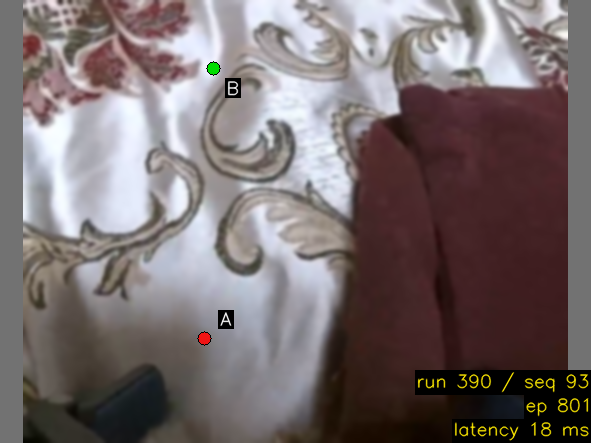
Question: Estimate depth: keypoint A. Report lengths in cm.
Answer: roughly 16.2 centimeters

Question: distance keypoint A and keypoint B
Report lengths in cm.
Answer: roughly 14.9 centimeters

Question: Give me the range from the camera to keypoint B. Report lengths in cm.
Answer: roughly 24.7 centimeters

